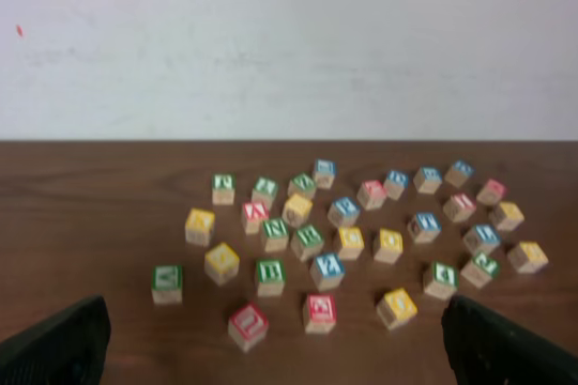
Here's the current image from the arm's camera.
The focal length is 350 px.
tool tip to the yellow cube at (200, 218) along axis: 12.1in
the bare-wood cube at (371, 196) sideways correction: 5.7in right
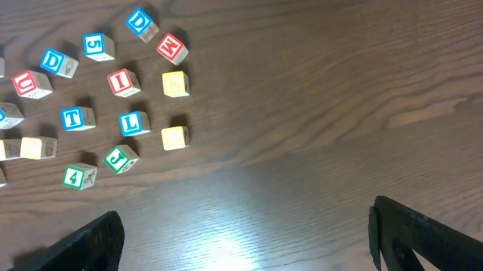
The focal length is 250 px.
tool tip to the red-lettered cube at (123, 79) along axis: 10.9in
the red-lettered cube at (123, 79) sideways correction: 6.6in left
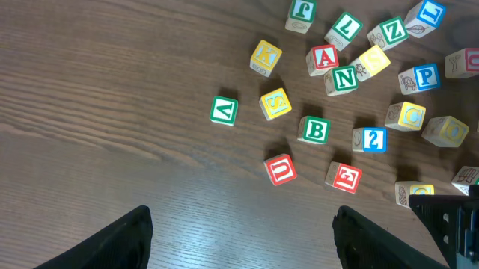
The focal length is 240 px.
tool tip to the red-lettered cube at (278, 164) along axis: 7.0in
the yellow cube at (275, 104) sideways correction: 1.6in right
